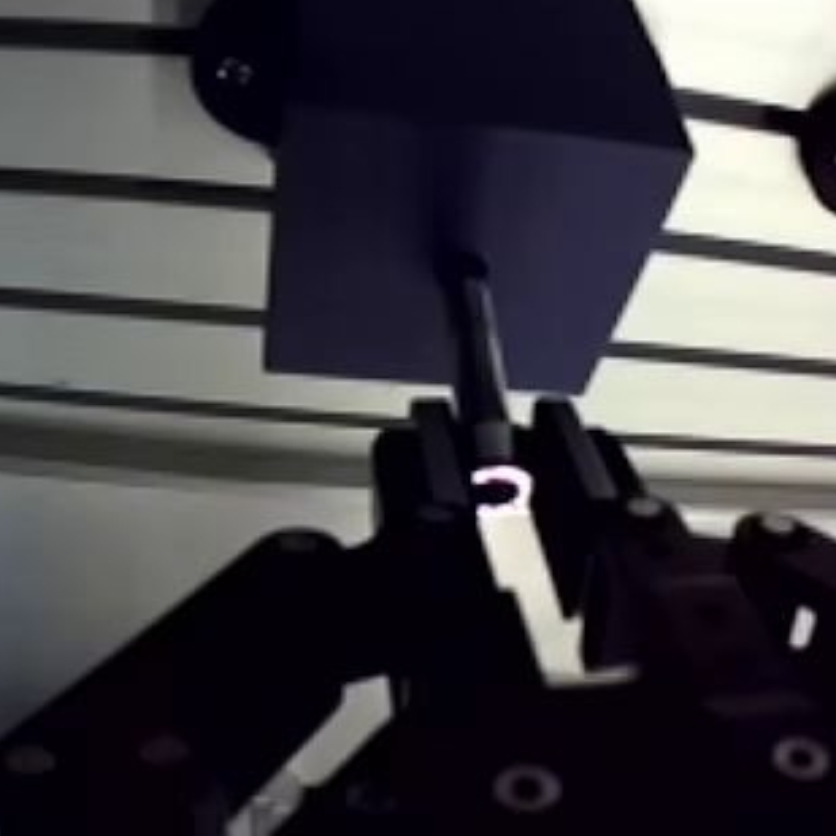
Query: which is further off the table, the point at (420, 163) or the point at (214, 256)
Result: point at (420, 163)
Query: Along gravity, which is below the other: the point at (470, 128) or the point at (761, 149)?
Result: point at (761, 149)
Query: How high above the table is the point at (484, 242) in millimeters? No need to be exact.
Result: 71
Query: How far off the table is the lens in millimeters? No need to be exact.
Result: 217
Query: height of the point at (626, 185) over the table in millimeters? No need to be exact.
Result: 72
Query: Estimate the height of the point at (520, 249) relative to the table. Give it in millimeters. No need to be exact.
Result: 71
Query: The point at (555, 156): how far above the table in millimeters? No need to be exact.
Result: 71
